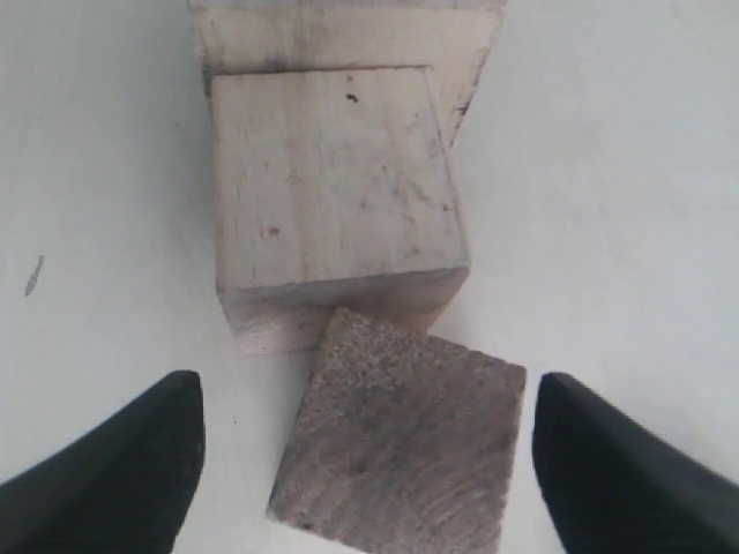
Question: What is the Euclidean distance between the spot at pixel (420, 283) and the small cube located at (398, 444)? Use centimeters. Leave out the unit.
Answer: 3.6

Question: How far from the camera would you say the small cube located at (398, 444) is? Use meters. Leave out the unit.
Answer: 0.121

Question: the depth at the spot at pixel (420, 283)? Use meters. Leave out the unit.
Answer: 0.132

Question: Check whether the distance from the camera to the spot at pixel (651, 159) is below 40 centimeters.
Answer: yes

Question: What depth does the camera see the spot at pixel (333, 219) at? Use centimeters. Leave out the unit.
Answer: 12.9

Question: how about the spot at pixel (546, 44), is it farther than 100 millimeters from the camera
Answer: yes

